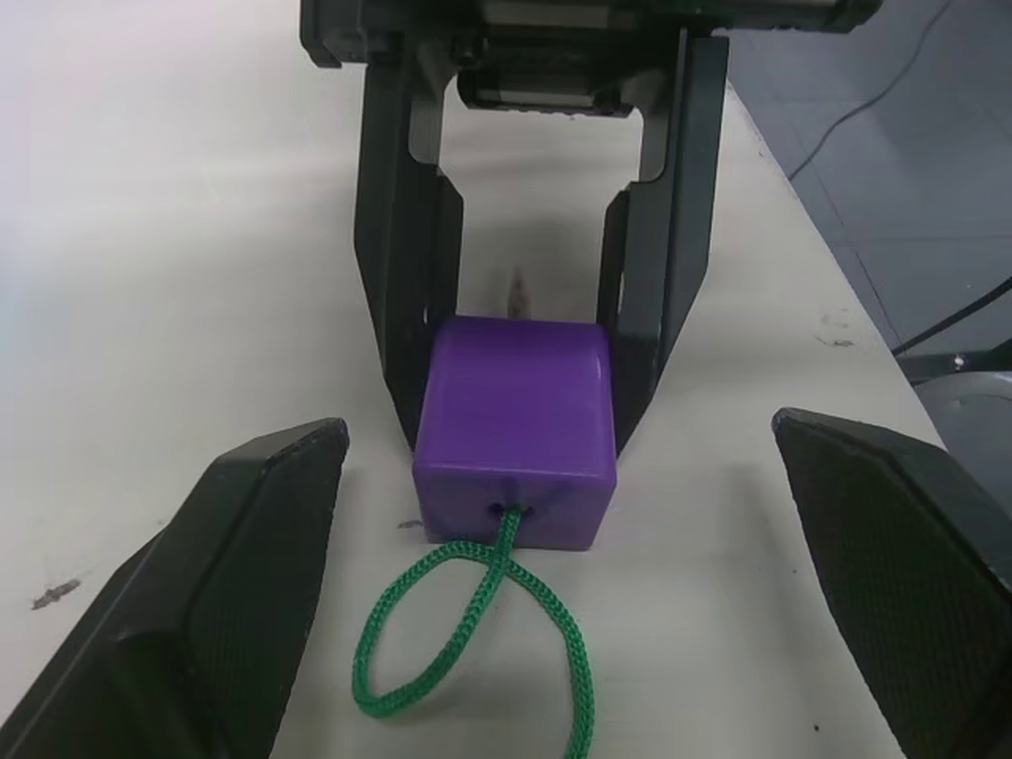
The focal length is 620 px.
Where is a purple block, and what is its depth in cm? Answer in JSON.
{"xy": [514, 430], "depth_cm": 9.2}
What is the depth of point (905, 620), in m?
0.067
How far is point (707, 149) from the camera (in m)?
0.101
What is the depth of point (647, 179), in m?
0.107
